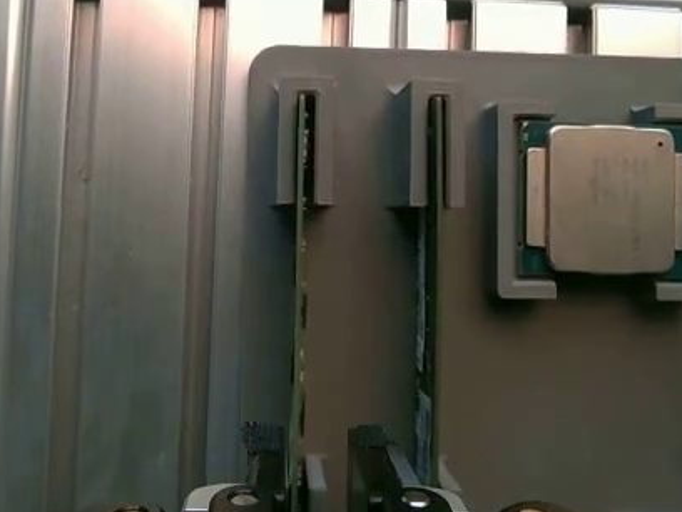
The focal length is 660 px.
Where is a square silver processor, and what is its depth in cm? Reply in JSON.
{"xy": [612, 188], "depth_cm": 18.9}
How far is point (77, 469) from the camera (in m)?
0.202
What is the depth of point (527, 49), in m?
0.213
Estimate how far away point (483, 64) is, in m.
0.206
